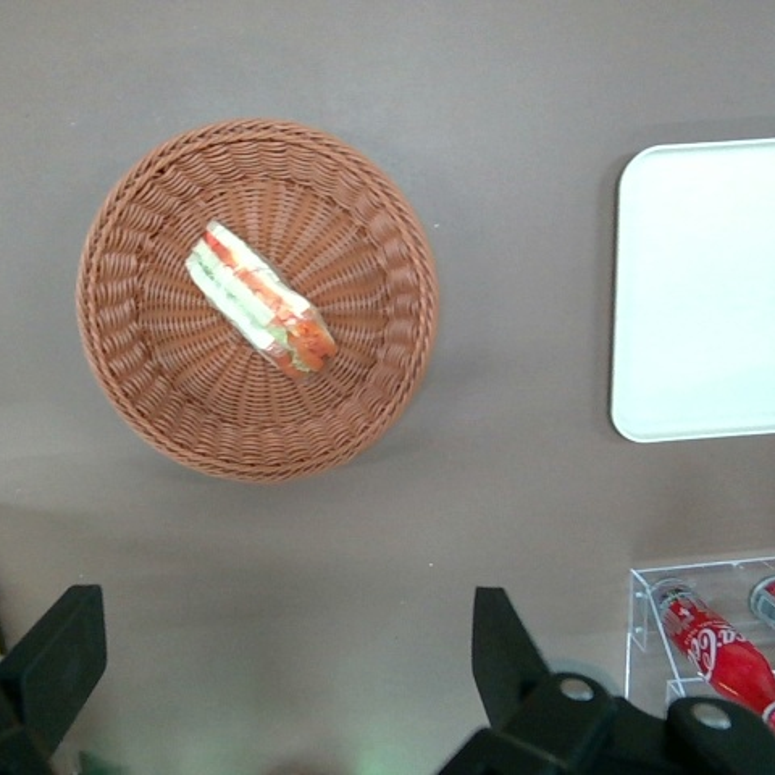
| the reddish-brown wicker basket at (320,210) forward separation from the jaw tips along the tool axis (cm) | 39.9 |
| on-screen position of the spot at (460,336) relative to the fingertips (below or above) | above |
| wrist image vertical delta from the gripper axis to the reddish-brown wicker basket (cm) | up 14.6 |
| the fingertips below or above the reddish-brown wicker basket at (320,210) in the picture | below |
